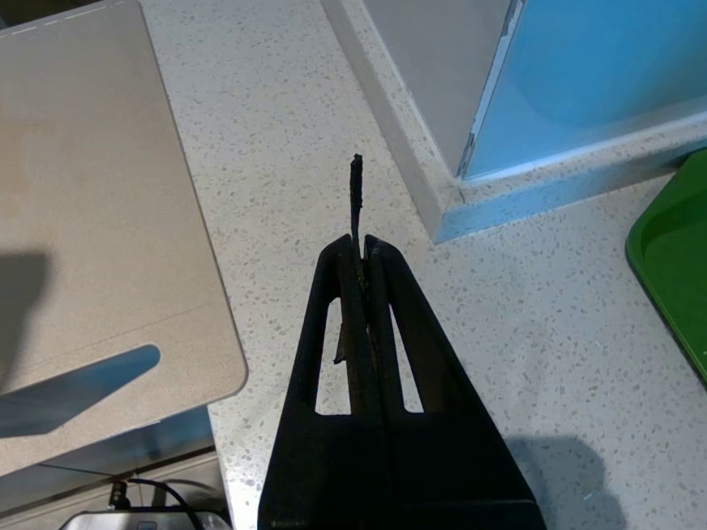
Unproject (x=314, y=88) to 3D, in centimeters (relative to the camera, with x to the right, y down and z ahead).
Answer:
(-3.4, -14.6, 43.0)

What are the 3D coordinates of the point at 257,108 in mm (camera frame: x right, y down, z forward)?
(-80, -128, 421)

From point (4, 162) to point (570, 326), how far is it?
43.8 centimetres

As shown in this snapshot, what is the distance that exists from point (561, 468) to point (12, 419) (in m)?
0.346

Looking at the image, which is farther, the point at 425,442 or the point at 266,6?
the point at 266,6

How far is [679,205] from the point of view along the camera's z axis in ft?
1.208

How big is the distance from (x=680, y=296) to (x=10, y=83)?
0.545m

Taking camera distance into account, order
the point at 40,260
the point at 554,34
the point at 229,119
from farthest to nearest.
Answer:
1. the point at 229,119
2. the point at 40,260
3. the point at 554,34

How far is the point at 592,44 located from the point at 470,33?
0.059 meters

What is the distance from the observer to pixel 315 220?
37.9cm

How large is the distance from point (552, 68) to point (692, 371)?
0.211 m

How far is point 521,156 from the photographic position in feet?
1.100

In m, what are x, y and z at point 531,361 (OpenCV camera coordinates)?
(0.111, 0.061, 0.339)

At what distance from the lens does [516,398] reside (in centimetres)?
32.9

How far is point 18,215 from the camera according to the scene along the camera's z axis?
37.2cm

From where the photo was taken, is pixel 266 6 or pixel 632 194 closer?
pixel 632 194

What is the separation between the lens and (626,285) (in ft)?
1.188

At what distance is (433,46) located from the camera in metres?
0.309

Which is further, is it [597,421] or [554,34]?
[597,421]

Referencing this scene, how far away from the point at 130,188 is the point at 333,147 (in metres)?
0.159

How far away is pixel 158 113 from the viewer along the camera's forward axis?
415mm

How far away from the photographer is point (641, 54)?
0.284 metres

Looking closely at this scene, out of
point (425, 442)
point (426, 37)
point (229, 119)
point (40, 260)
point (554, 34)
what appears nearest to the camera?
point (425, 442)
